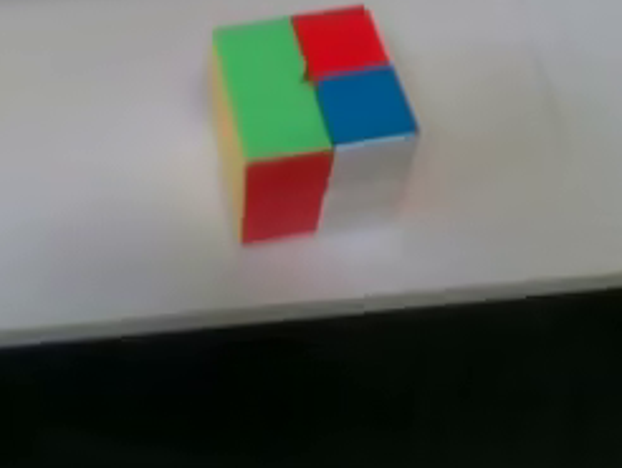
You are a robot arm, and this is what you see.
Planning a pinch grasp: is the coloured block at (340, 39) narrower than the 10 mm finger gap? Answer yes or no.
No.
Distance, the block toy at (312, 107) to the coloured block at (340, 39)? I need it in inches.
1.1 in.
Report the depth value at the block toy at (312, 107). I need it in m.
0.239 m.
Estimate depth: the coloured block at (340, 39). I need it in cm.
25.3 cm.
